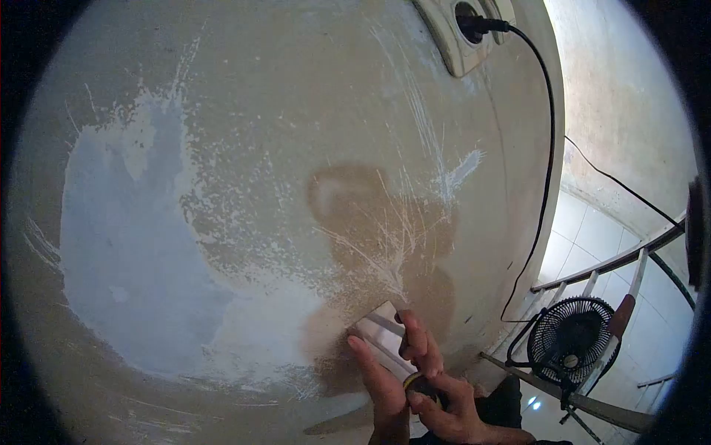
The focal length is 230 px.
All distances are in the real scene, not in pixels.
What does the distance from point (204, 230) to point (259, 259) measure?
3.8 cm

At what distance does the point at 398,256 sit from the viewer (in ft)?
0.634

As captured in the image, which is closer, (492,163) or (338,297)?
(338,297)

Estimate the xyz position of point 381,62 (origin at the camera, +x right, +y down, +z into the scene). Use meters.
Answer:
(0.015, -0.098, 0.104)

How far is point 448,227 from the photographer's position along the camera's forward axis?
215 mm

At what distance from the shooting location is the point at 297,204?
0.122 meters

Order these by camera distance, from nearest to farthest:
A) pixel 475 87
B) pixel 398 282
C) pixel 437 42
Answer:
pixel 437 42
pixel 475 87
pixel 398 282

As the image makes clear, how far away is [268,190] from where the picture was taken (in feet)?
0.359

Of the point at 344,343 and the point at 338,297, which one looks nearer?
the point at 338,297

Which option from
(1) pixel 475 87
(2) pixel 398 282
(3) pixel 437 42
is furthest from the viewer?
(2) pixel 398 282

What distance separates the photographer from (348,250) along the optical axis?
15.8 centimetres

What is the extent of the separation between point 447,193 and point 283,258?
146 millimetres

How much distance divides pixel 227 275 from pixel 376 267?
0.114 m

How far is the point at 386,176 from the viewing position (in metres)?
0.146

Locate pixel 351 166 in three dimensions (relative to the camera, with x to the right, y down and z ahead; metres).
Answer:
(-0.003, -0.039, 0.129)

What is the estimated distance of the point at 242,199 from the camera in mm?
104

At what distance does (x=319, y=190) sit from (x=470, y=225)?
194 millimetres

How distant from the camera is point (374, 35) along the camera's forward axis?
0.303 ft

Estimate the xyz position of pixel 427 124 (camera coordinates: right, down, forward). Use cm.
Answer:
(5.1, -7.7, 14.3)

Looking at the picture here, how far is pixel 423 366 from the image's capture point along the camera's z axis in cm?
19.9

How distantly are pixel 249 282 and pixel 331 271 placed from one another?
0.189 ft

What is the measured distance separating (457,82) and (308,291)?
19.6cm

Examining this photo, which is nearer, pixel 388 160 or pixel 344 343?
pixel 388 160
